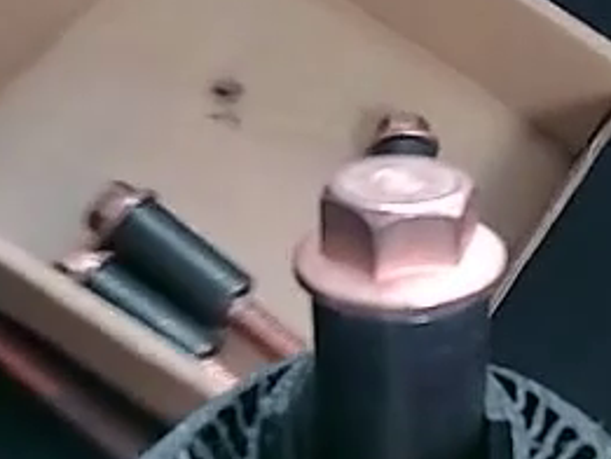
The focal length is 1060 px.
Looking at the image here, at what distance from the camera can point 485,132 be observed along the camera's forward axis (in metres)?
0.33

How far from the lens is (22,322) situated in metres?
0.28

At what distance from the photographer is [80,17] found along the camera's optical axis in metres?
0.33

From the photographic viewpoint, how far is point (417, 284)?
0.350ft

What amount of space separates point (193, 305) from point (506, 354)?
9.1cm

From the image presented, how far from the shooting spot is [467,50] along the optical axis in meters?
0.33

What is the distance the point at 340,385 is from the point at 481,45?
232mm

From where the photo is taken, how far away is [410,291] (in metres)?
0.11

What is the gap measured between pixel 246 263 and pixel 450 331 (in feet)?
0.64

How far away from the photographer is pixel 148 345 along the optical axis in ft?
0.81

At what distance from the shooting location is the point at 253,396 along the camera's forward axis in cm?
12.4

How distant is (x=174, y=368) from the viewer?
0.24 meters

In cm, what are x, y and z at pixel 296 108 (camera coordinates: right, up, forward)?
(-0.3, 3.7, 32.7)

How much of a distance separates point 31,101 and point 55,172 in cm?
2.4

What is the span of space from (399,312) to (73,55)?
24.1 cm

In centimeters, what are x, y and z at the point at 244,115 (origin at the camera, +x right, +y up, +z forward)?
(-1.8, 3.4, 32.4)

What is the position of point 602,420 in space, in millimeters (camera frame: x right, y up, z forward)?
(85, -55, 298)
